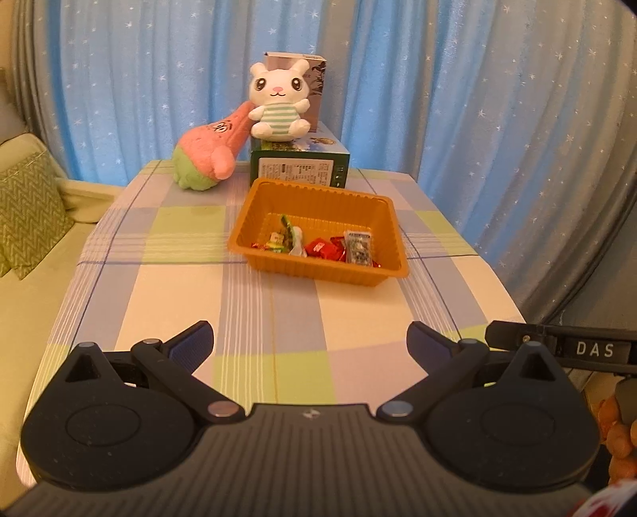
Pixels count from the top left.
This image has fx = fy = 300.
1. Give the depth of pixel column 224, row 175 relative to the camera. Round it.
23 in
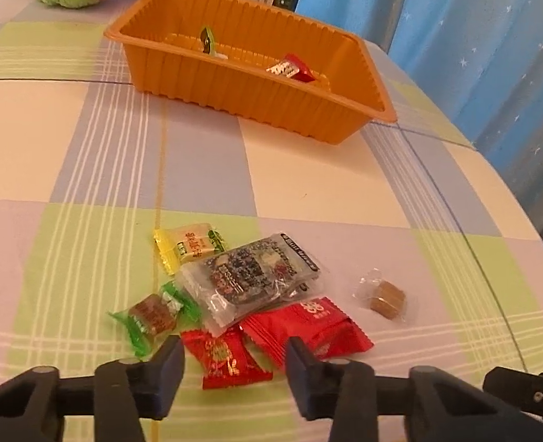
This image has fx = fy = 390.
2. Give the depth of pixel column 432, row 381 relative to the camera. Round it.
3 in
